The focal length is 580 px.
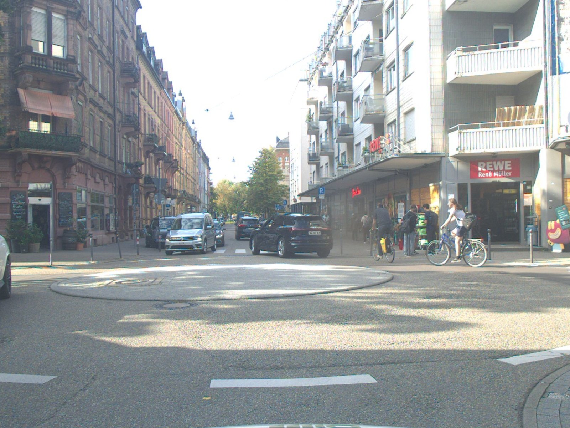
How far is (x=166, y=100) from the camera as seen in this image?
2654 inches

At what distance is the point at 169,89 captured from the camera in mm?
73858

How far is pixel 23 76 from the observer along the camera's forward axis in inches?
1036

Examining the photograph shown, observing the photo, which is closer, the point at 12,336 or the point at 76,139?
the point at 12,336

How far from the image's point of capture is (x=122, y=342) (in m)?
6.81

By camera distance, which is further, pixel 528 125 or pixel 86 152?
pixel 86 152

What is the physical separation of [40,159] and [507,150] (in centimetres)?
2077

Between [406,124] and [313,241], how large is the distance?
344 inches

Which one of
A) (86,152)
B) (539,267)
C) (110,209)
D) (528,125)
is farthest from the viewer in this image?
(110,209)

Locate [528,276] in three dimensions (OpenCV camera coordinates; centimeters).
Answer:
(553, 135, 1307)

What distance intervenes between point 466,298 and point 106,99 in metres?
31.2

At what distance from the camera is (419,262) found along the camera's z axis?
17672 millimetres

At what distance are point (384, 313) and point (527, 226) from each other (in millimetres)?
15229

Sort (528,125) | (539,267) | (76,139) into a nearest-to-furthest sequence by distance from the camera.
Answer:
(539,267)
(528,125)
(76,139)

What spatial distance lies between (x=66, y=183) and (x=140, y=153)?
73.8 ft

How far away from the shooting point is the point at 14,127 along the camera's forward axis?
1043 inches

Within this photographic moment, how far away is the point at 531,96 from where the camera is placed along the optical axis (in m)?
21.9

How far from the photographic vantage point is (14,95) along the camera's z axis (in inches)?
1044

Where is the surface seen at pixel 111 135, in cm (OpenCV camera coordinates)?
(-1163, -499, 3857)

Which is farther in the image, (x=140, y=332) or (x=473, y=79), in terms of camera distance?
(x=473, y=79)

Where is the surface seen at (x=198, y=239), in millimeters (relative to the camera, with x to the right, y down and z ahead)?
(-3774, 1045, 25109)

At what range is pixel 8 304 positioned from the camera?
1033 cm

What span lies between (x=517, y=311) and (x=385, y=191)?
75.7ft
